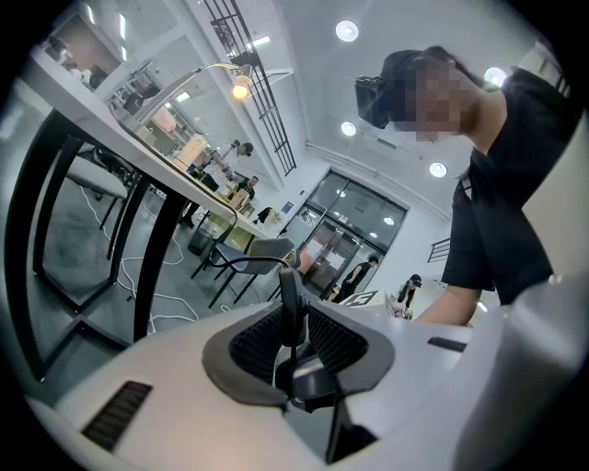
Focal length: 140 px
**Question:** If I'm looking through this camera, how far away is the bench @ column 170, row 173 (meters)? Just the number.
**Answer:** 0.11

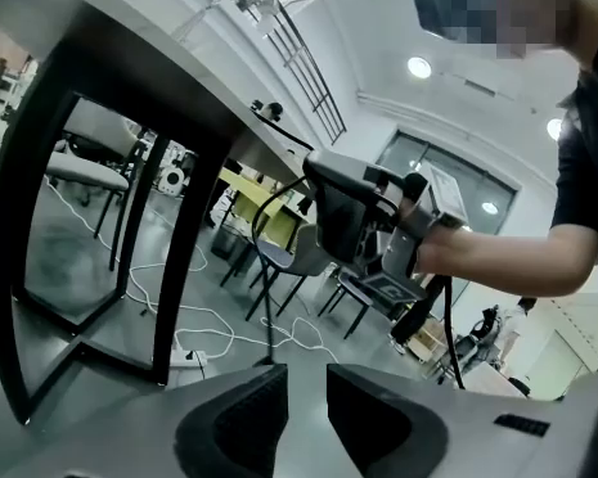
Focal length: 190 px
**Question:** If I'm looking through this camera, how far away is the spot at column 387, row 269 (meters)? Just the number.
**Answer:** 0.17

